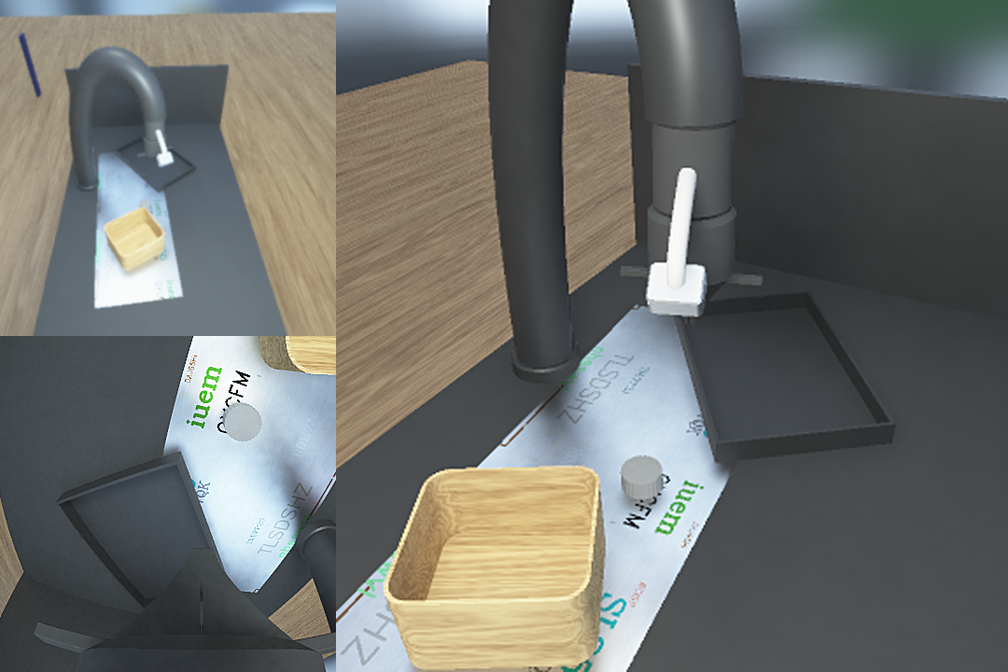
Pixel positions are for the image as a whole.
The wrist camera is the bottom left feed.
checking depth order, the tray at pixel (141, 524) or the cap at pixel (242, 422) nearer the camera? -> That would be the cap.
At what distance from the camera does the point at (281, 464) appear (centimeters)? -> The depth is 26.9 centimeters.
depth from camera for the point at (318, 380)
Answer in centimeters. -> Approximately 19.5 centimeters.
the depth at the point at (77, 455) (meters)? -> Somewhere near 0.298 meters.
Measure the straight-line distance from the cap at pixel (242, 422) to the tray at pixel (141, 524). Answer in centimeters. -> It comes to 21.5 centimeters.
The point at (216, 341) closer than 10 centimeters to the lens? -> No.
